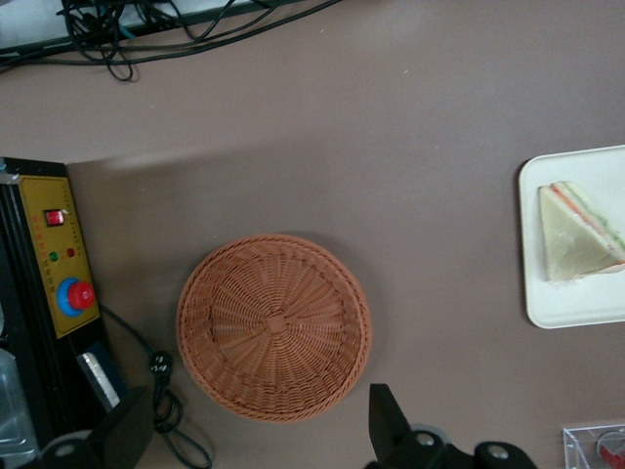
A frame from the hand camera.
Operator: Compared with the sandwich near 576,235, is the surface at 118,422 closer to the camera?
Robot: yep
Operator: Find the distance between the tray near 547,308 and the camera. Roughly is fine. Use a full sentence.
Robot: The range from the camera to the tray near 547,308 is 0.58 meters.
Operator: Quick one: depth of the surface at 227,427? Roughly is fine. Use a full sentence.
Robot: Seen from the camera, the surface at 227,427 lies at a depth of 0.64 meters.
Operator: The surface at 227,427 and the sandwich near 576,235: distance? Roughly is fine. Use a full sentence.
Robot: distance from the surface at 227,427 to the sandwich near 576,235 is roughly 0.64 meters
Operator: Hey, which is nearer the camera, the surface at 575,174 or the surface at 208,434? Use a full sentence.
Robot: Measured from the camera, the closer of the surface at 575,174 and the surface at 208,434 is the surface at 575,174.
